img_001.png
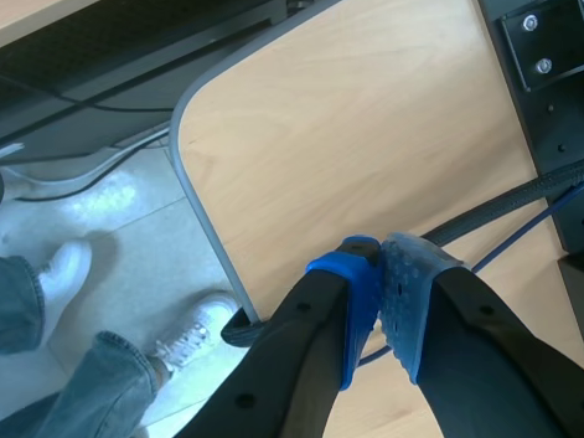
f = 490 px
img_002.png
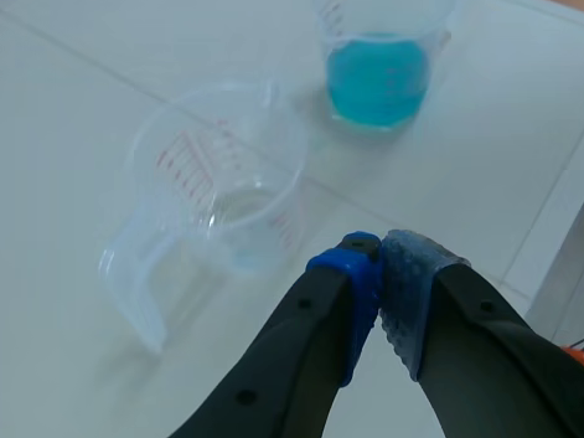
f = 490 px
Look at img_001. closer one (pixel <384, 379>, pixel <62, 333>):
pixel <384, 379>
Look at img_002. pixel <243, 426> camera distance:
6.4 centimetres
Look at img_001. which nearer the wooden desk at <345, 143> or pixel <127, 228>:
the wooden desk at <345, 143>
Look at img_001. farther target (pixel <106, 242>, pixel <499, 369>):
pixel <106, 242>
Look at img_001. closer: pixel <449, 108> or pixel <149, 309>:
pixel <449, 108>
